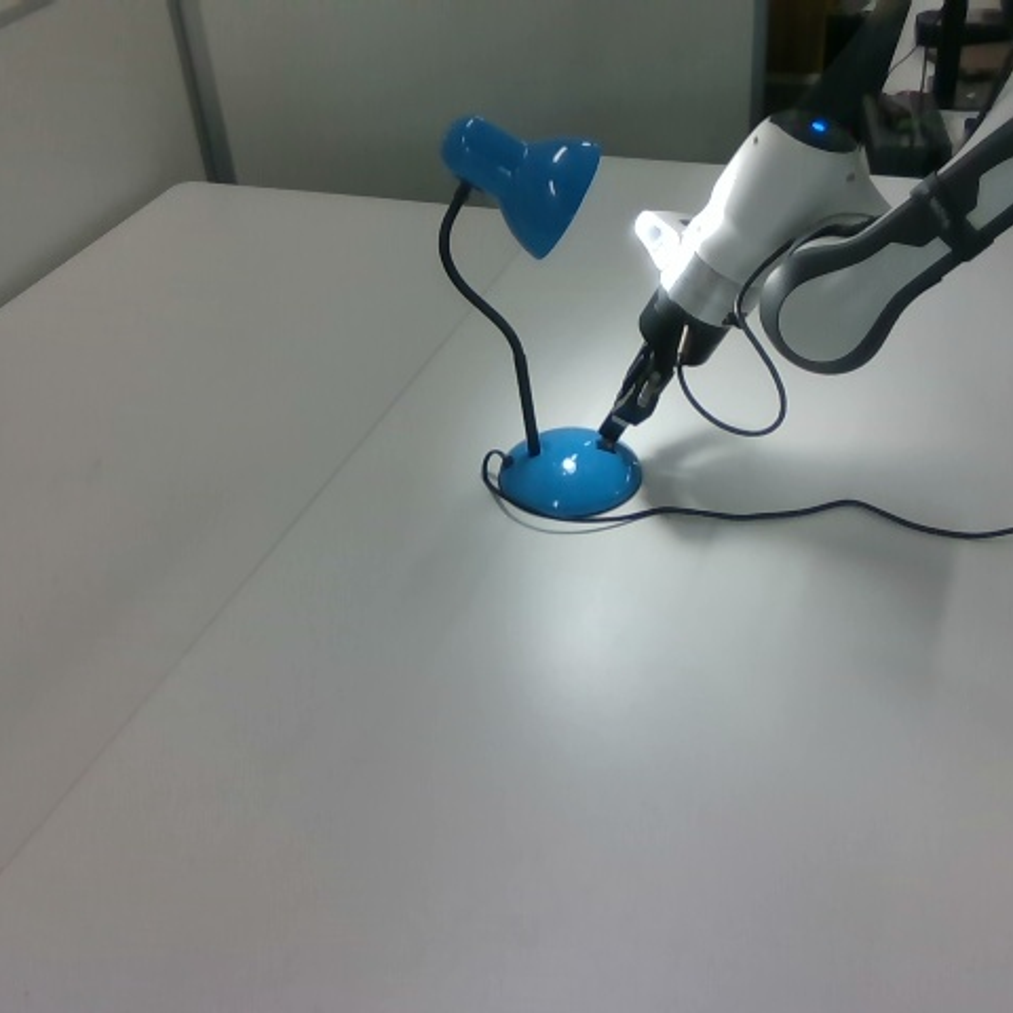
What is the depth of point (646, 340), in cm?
114.0
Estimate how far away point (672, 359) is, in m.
1.14
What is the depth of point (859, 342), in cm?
96.6
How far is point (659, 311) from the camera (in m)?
1.12
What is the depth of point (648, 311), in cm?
113.8
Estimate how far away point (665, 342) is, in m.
1.13
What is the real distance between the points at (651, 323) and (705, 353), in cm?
5.6
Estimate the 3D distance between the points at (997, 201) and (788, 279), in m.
0.16
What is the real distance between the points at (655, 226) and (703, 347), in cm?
11.3
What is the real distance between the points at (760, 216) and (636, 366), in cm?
19.8
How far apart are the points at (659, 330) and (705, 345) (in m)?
0.04
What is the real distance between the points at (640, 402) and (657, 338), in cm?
5.8
